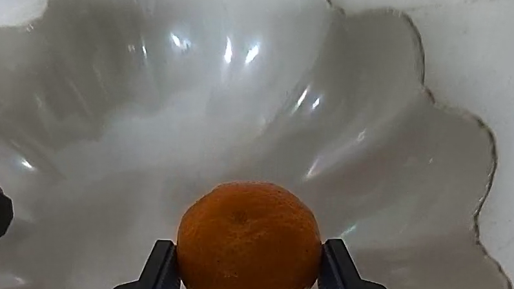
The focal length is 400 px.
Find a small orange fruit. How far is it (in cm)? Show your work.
Location: (248, 239)
Opposite edges: (177, 250), (321, 250)
Apparent span = 321 − 177 = 144 px
Actual span ≈ 4.1 cm
Distance from the camera = focal length × actual span ÷ apparent span = 400 × 4.1 ÷ 144 = 11.4 cm
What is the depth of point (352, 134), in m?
0.18
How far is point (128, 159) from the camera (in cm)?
21.3
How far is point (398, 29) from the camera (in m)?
0.16
